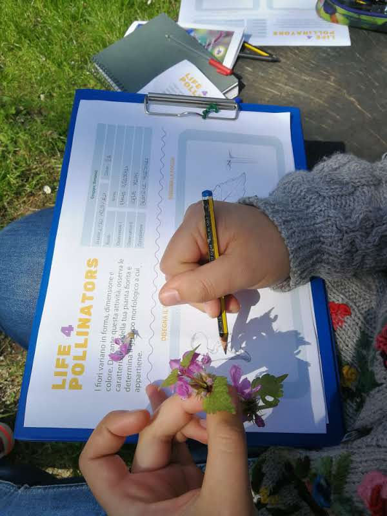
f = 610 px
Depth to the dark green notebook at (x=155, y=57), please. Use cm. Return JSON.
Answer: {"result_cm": 64.4}
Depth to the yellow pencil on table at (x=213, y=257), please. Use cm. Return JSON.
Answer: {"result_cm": 50.1}
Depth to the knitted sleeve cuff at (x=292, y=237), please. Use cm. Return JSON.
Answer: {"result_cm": 50.9}
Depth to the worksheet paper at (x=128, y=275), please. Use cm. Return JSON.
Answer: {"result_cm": 52.6}
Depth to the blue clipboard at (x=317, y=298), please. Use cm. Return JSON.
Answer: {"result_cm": 53.2}
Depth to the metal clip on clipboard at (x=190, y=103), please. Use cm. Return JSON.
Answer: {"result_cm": 58.7}
